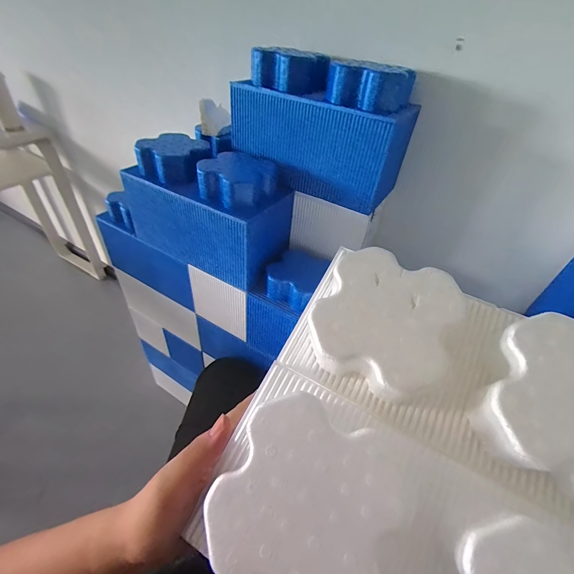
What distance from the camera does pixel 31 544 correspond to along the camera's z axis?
260 millimetres

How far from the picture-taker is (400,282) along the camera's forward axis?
27.0 cm

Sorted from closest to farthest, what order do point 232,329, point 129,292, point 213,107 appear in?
point 213,107 → point 232,329 → point 129,292

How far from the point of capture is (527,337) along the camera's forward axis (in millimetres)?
236

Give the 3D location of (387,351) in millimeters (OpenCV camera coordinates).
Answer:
(80, 51, 242)

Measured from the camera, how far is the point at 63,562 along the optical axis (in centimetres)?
23.6

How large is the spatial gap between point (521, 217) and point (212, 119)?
24.37 inches

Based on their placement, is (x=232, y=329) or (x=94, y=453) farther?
(x=94, y=453)

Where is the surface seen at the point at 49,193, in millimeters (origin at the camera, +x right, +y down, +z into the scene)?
(-1202, -471, 1533)

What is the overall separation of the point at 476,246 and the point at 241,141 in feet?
1.686

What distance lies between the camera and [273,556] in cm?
18.2

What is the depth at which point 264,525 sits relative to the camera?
0.618 feet

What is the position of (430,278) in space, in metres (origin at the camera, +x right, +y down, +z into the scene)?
(0.127, -0.008, 0.269)

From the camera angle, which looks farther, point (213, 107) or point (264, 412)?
point (213, 107)

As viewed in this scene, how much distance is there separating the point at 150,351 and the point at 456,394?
1.104 m

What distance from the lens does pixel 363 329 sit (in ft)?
0.825

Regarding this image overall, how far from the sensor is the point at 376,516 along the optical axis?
0.185 metres

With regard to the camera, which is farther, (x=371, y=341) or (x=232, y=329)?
(x=232, y=329)

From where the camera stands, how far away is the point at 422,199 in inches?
25.00

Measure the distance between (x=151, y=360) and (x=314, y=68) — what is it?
41.70 inches

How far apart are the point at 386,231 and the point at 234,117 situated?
393 mm

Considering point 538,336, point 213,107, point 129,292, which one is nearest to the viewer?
point 538,336

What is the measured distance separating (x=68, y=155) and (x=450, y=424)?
5.333 ft
